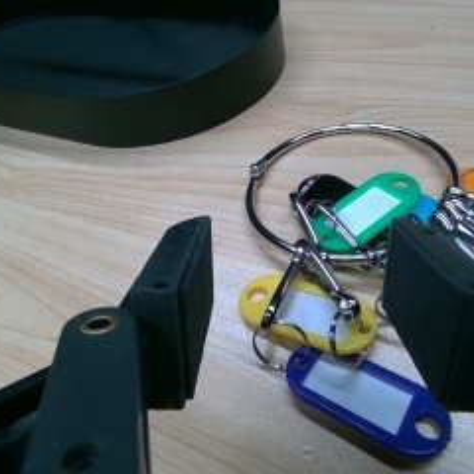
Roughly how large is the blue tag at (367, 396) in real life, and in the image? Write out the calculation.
Physical size ≈ 4.8 cm
Opposite edges: (293, 353), (448, 444)
Size in the image = sqrt((448 - 293)^2 + (444 - 353)^2) = 180 px
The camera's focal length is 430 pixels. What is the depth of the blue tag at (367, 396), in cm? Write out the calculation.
Depth = focal length * physical size / size in the image = 430 * 4.8 / 180 = 11.5 cm
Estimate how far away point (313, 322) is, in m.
0.14
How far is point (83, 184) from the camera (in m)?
0.21
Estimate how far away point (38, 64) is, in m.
0.31
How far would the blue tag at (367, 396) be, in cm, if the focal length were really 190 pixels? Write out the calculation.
Depth = focal length * physical size / size in the image = 190 * 4.8 / 180 = 5.1 cm
